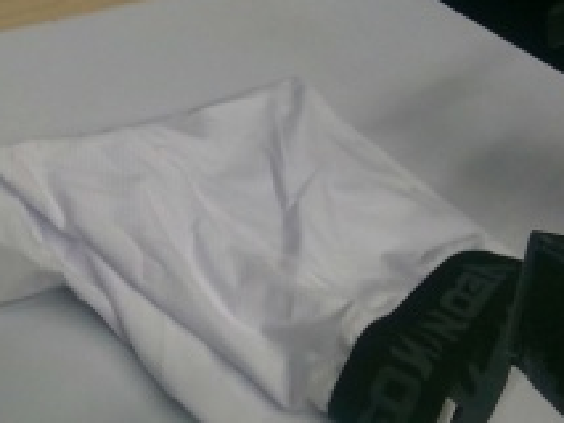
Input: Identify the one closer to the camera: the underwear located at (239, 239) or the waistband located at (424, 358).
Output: For the underwear located at (239, 239) versus the waistband located at (424, 358), closer to the camera is the waistband.
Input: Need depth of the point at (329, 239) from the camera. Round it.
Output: The point at (329, 239) sits 12 inches from the camera.
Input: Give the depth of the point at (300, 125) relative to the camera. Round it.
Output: Judging by eye, the point at (300, 125) is 15 inches from the camera.
